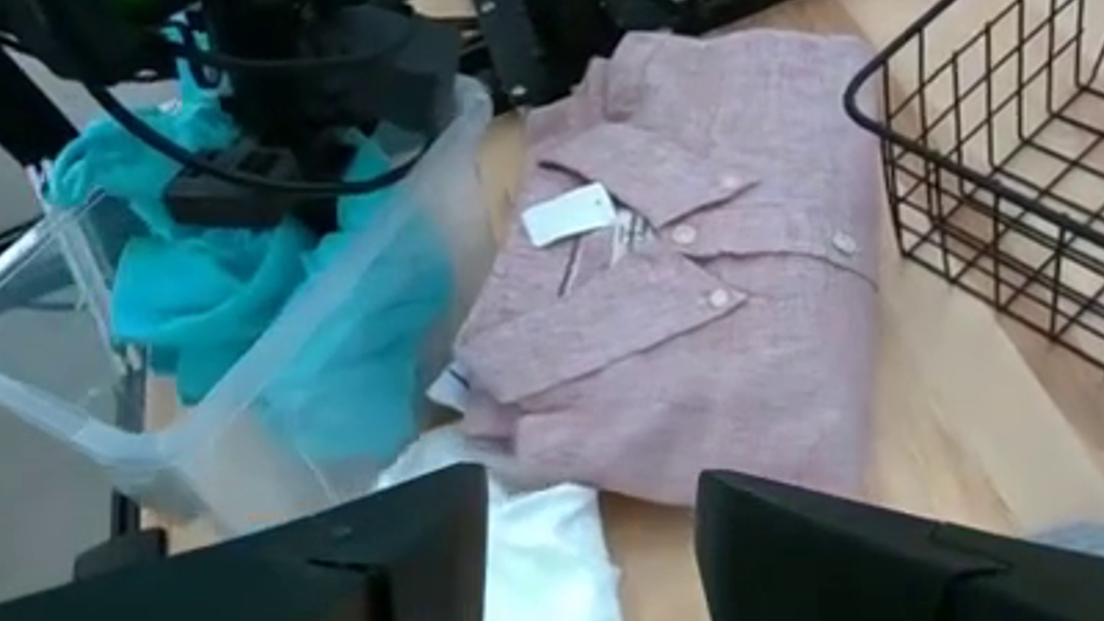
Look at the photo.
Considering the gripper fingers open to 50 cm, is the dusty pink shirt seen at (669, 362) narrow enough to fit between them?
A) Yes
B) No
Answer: A)
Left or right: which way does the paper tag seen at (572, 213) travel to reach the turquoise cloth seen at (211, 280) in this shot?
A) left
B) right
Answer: A)
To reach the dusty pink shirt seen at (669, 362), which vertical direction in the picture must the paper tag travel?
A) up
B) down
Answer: B)
